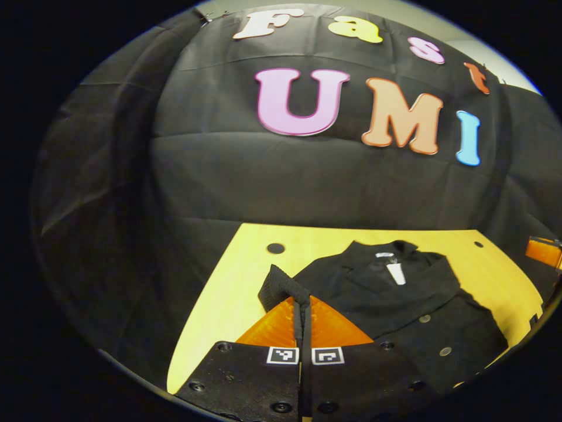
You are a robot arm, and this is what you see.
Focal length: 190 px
the black garment seen at (397, 299) camera depth: 28.3 centimetres.
depth of the yellow table seen at (222, 305): 31.6 centimetres.
nearer of the spot at pixel (278, 341) and the spot at pixel (285, 164): The spot at pixel (278, 341).
the spot at pixel (266, 254) distance to camera: 48.2 centimetres.
sensor-to-spot at pixel (401, 233) distance: 58.4 centimetres.
lens-to-spot at pixel (402, 188) distance: 56.6 centimetres.
the spot at pixel (321, 224) depth: 66.6 centimetres.
camera depth of the spot at pixel (275, 207): 65.5 centimetres.
